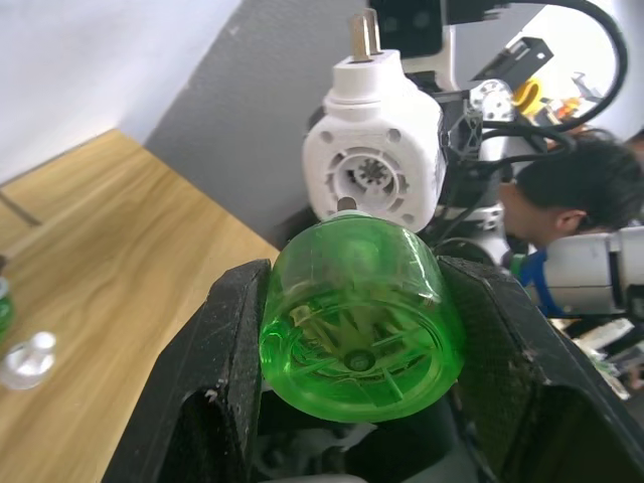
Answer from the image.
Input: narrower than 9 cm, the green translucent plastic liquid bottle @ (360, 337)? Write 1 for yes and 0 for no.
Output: 1
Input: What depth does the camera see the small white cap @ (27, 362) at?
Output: The depth is 24.5 cm.
